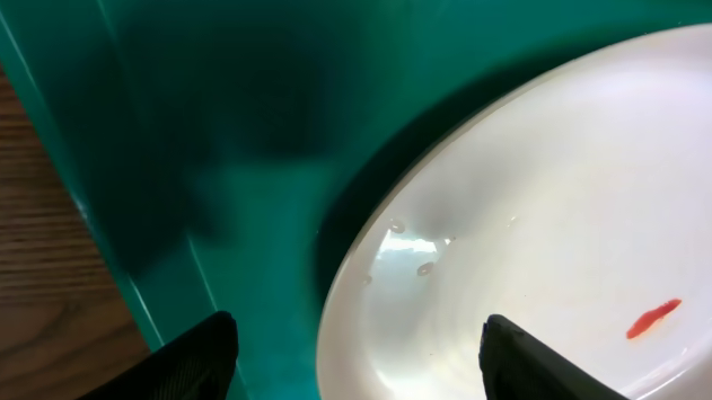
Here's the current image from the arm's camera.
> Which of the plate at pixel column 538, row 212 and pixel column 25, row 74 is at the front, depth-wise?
pixel column 25, row 74
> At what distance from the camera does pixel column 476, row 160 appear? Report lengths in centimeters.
10.6 centimeters
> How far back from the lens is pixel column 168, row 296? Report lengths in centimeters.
11.1 centimeters
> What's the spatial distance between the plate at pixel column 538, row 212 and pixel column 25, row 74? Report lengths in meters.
0.140 meters
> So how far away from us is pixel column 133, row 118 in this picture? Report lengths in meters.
0.094 meters
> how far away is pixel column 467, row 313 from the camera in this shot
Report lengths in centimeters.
13.3 centimeters
